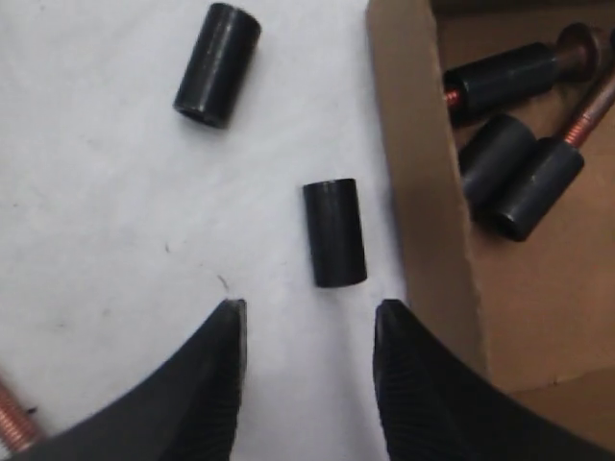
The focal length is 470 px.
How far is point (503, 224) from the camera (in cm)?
16.2
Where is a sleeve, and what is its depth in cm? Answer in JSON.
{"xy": [335, 232], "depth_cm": 14.9}
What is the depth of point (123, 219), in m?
0.152
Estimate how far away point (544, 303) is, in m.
0.173
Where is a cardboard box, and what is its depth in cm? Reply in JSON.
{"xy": [423, 192], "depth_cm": 14.1}
